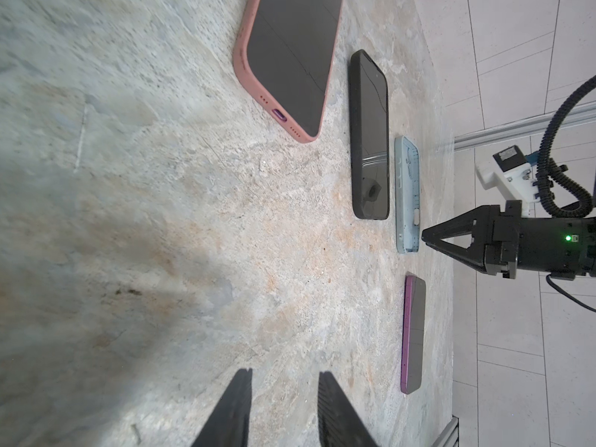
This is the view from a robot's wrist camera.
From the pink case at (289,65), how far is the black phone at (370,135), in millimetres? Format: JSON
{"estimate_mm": 123}
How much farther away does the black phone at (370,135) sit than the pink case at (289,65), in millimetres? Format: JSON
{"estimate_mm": 95}
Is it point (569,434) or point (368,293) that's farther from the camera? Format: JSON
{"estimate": "point (569,434)"}
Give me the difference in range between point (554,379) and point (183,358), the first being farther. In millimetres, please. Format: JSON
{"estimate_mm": 455}
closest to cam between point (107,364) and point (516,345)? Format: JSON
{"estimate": "point (107,364)"}
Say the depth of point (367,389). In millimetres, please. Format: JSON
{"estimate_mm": 247}
